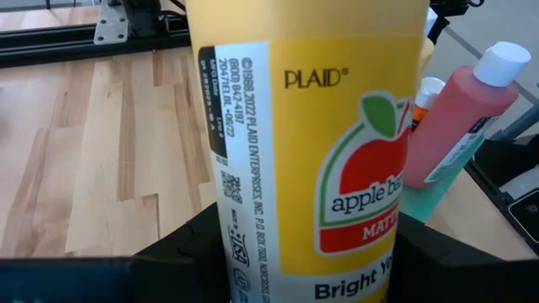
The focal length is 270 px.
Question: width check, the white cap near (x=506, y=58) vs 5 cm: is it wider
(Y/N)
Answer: N.

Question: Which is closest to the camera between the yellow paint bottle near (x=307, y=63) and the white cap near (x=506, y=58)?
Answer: The yellow paint bottle.

